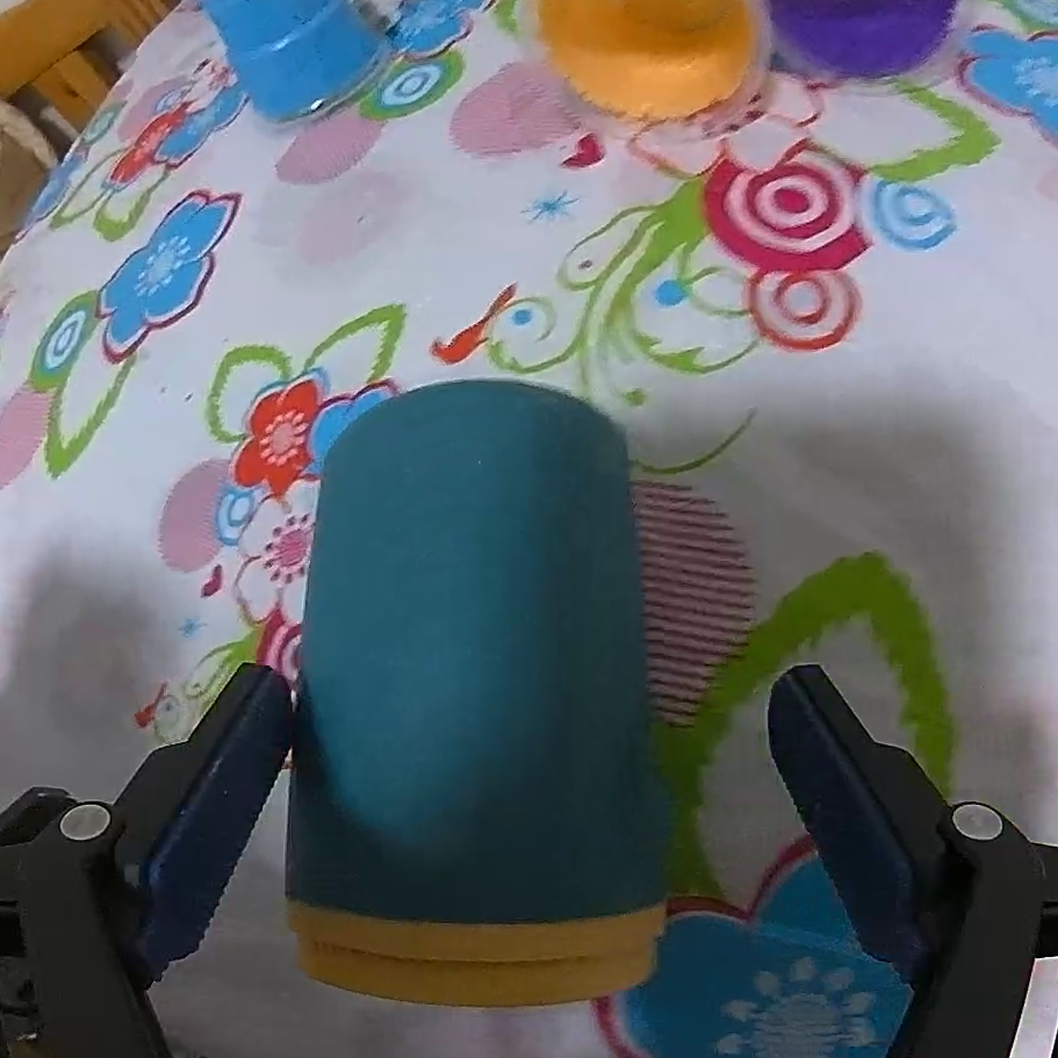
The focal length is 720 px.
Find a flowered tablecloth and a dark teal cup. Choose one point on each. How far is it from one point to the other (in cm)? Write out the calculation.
Flowered tablecloth: pixel (942, 446), depth ≈ 14.6 cm
Dark teal cup: pixel (472, 678), depth ≈ 10.3 cm
Difference in the image plane ≈ 11.1 cm
Depth difference = 14.6 − 10.3 = 4.3 cm
Straight-line distance = √(difference in the image plane² + depth difference²) = √(11.1² + 4.3²) = 11.9 cm
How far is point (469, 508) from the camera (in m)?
0.12
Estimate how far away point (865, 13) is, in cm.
20.3
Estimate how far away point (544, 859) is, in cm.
9.2
